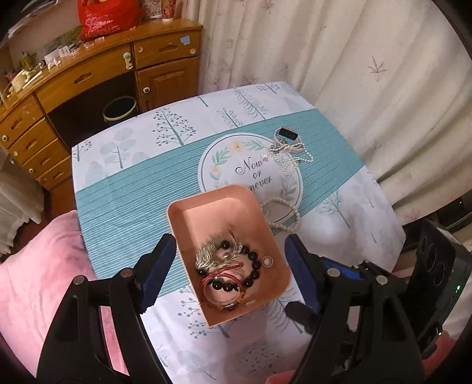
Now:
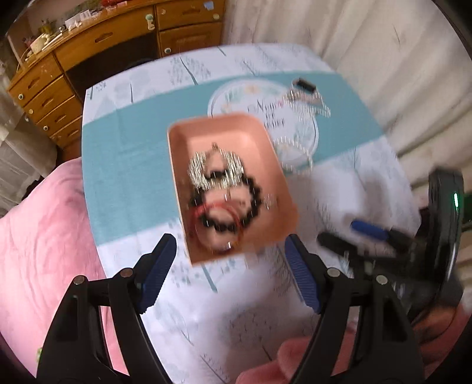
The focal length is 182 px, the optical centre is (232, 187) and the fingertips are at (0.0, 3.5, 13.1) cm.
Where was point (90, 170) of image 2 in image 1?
[92, 242]
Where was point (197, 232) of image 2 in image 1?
[206, 296]
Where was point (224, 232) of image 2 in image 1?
[229, 291]
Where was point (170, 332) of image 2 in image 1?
[193, 372]
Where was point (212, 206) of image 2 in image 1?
[218, 274]
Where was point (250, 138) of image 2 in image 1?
[242, 207]
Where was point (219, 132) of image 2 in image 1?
[212, 203]
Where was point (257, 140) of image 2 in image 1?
[248, 207]
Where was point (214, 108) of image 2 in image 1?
[203, 173]
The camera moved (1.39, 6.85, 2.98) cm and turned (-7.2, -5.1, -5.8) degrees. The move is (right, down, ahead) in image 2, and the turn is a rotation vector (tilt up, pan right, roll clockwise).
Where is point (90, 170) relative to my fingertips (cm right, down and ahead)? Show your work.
Same point in image 1: (92, 242)
Lens distortion: too large to triangulate
Depth ≈ 23.8 cm
Right of the camera ≈ -24.0 cm
Down from the camera ≈ -2.8 cm
Offset = (right, down, depth) - fingertips = (-24.0, -2.8, 23.8) - (0.0, 3.5, 13.1) = (-24.0, -6.3, 10.7) cm
Is that point where the fingertips would close? no
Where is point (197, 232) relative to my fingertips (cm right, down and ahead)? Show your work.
Same point in image 1: (206, 296)
Lens distortion: too large to triangulate
Depth ≈ 22.5 cm
Right of the camera ≈ -4.5 cm
Down from the camera ≈ 5.8 cm
Offset = (right, down, depth) - fingertips = (-4.5, 5.8, 22.5) - (0.0, 3.5, 13.1) = (-4.5, 2.3, 9.4) cm
Is that point where the fingertips would close? no
